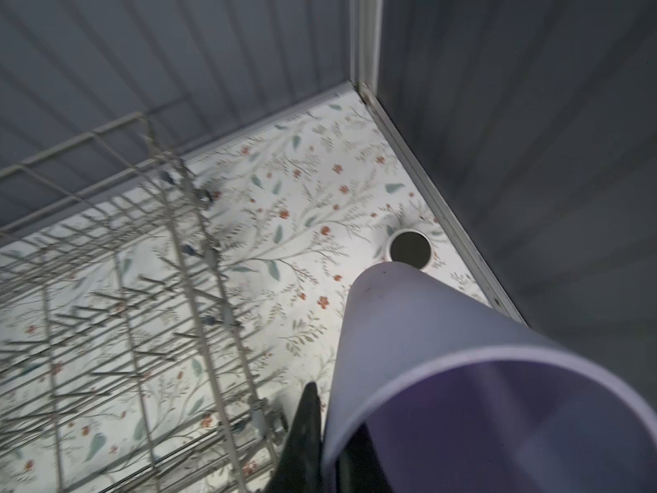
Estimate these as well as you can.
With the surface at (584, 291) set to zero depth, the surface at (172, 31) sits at eight centimetres.
